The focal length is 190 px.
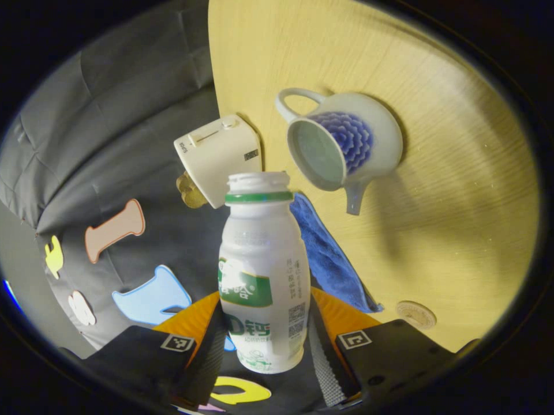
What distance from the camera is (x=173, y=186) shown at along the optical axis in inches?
21.81

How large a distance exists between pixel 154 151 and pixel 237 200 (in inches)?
28.34

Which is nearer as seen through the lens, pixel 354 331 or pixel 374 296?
pixel 354 331

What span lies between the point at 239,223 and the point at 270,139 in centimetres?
34.6

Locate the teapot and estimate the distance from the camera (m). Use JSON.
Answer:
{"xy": [347, 141], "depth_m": 0.121}

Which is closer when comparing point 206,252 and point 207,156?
point 207,156

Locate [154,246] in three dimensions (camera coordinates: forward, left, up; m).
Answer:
(0.477, 0.389, -0.143)

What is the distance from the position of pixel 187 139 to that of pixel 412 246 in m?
0.490

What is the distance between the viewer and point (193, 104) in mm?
579

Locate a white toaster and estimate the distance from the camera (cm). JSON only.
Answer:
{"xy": [217, 153], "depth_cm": 35.3}

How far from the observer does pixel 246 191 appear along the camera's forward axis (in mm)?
96

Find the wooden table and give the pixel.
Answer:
[440,190]

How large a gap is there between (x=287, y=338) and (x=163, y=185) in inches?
25.36

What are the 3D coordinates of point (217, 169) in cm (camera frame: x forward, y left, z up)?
(37.2, 12.8, 9.4)

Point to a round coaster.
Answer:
[415, 314]

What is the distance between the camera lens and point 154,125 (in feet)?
1.781

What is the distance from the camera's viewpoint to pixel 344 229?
362 mm

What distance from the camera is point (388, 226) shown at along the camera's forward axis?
0.785 feet

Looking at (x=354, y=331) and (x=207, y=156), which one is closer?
(x=354, y=331)

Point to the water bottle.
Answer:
[264,271]

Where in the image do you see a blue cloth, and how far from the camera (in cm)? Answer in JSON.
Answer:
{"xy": [330, 253], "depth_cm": 43.0}

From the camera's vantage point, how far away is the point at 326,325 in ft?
0.260

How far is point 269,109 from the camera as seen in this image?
30.8 centimetres
